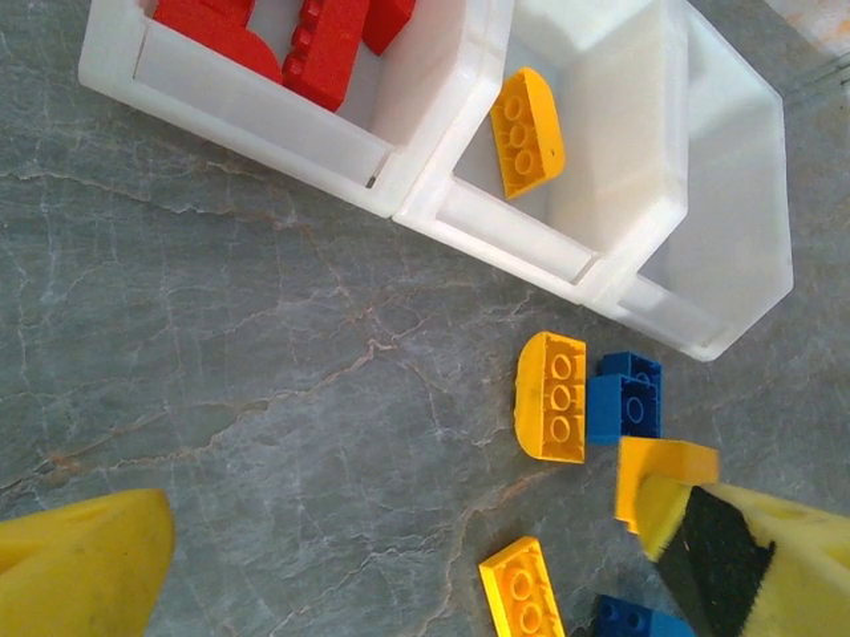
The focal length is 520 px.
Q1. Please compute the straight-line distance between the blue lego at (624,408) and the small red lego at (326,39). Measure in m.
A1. ~0.223 meters

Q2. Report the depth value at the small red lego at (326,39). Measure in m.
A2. ~0.215 meters

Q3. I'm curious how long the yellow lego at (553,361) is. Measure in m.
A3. ~0.064 meters

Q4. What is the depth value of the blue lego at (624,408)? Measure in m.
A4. ~0.267 meters

